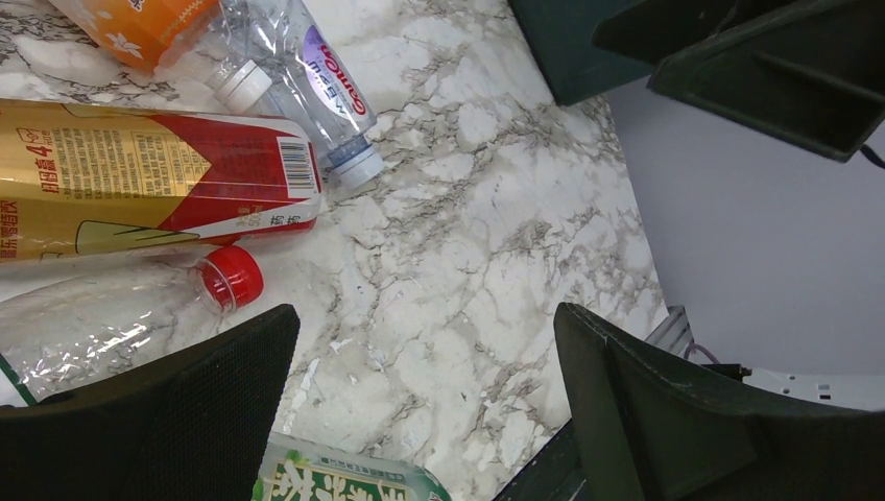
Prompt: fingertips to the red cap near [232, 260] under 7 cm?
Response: no

